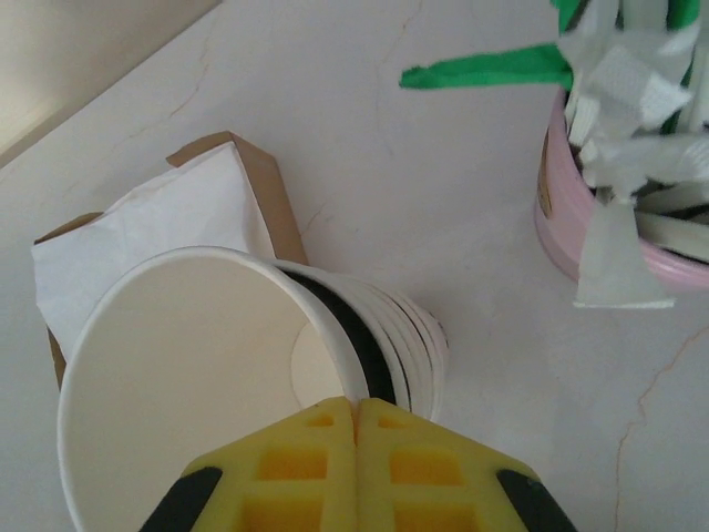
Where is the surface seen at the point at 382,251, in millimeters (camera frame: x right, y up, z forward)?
(22, 11, 314)

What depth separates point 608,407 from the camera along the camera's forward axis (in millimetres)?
259

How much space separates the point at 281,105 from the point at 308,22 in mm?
71

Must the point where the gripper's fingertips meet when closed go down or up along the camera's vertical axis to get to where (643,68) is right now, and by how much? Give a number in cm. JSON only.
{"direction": "up", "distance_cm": 6.5}

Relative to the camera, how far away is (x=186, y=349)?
14.6 centimetres

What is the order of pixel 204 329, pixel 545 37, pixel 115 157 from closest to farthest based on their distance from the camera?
pixel 204 329 < pixel 545 37 < pixel 115 157

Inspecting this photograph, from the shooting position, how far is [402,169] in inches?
12.37

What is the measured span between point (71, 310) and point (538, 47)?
36.4 cm

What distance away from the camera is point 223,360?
0.160 m

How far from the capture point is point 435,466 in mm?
71

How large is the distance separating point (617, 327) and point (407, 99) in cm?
20.7

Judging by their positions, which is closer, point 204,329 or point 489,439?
point 204,329

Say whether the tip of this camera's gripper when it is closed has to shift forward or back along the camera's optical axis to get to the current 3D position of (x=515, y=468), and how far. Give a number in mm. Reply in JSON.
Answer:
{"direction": "back", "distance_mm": 30}

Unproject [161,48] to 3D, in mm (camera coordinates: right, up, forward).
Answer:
(-182, 207, 410)

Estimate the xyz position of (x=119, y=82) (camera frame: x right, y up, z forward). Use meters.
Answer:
(-0.226, 0.178, 0.419)

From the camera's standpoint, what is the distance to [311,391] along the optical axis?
7.46 inches

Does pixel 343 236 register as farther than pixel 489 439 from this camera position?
Yes

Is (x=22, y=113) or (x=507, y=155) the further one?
(x=22, y=113)

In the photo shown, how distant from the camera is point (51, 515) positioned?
40.1 cm

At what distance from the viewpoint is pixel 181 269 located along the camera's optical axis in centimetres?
11.7

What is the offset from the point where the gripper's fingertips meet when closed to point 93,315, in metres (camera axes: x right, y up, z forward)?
(-0.070, 0.021, 0.021)

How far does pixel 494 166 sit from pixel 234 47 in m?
0.247

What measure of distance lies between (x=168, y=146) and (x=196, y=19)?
12.4 cm

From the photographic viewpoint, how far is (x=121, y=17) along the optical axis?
381mm

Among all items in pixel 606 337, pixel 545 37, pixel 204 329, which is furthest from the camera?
pixel 545 37

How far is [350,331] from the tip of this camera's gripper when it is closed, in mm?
24
